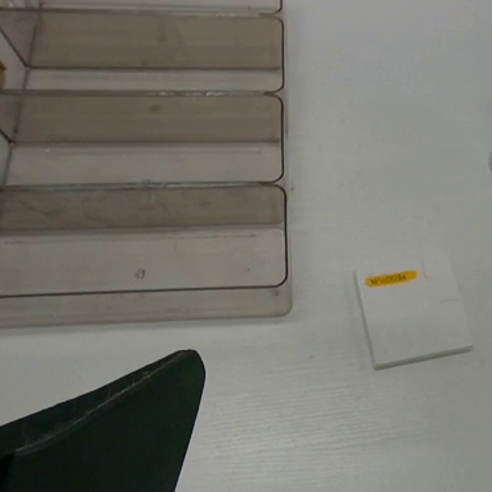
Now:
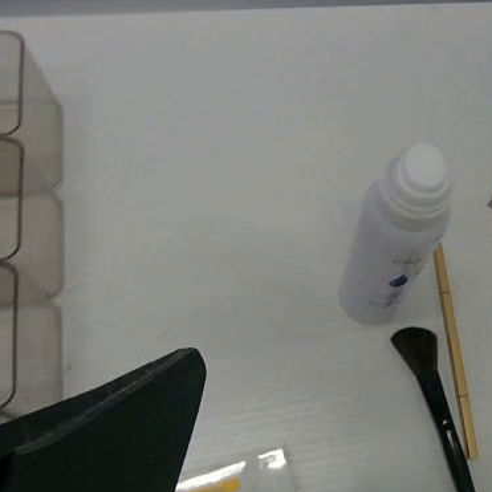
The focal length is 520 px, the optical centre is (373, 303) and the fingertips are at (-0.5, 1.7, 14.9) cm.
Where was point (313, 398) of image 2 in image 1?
[467, 233]
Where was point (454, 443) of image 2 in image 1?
out of view
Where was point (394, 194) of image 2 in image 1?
out of view
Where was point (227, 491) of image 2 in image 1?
[407, 278]
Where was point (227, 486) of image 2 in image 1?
[407, 274]
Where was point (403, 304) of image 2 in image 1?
out of view
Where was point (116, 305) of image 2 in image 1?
[324, 152]
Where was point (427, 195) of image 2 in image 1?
out of view
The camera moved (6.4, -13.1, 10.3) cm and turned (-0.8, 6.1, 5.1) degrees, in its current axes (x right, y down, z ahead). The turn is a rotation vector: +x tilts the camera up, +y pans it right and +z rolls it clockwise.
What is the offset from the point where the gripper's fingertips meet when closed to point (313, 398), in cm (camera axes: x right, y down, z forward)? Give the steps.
Match in image 1: (467, 233)
Lens distortion: small
Corrected for the turn = (467, 233) rotated by (0.8, -6.1, -5.1) degrees = (404, 221)
Parallax in y = 221 - 398 = -177 px
Pixels from centre = 221 - 303 = -82 px
Depth = (focal length · move down - pixels from centre · move ahead) / parallax = (520 · (-13.1) - (-82) · 10.3) / (-177) = (-6812 - (-844.6)) / (-177) = -5967.4 / (-177) = 33.7 cm
Right of the camera = (x - centre x) · depth / focal length = (313 - 373) · 33.7 / 520 = -3.9 cm
Down from the camera = (y - centre y) · depth / focal length = (398 - 303) · 33.7 / 520 = 6.2 cm
From the fingertips = (right, down, depth) - fingertips = (-3.9, 6.2, 33.7) - (-0.5, 1.7, 14.9) = (-3.4, 4.5, 18.8) cm
Between the fingers? no
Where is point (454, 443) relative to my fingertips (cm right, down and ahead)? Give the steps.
Match in image 1: out of view, so can't triangulate
Estimated depth ≈ 32.5 cm
Right of the camera = (x - centre x) · depth / focal length = (454 - 373) · 32.5 / 520 = 5.1 cm
Down from the camera = (y - centre y) · depth / focal length = (443 - 303) · 32.5 / 520 = 8.8 cm
From the fingertips = (right, down, depth) - fingertips = (5.1, 8.8, 32.5) - (-0.5, 1.7, 14.9) = (5.6, 7.1, 17.6) cm
Between the fingers? no
